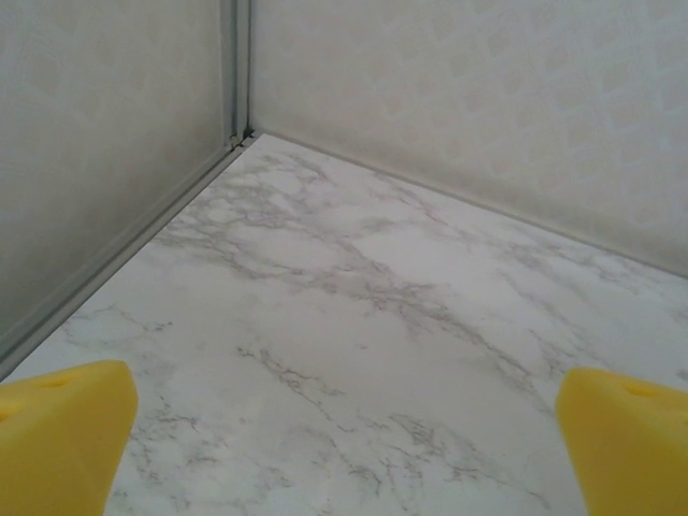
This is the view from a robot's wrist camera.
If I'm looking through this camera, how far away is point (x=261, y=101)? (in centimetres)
~61 centimetres

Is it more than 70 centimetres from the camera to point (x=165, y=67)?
no

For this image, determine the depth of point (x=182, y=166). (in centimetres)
~54 centimetres

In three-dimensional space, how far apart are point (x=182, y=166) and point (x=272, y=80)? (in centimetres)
~18 centimetres

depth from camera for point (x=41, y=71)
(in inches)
~13 inches

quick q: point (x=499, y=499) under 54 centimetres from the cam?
yes

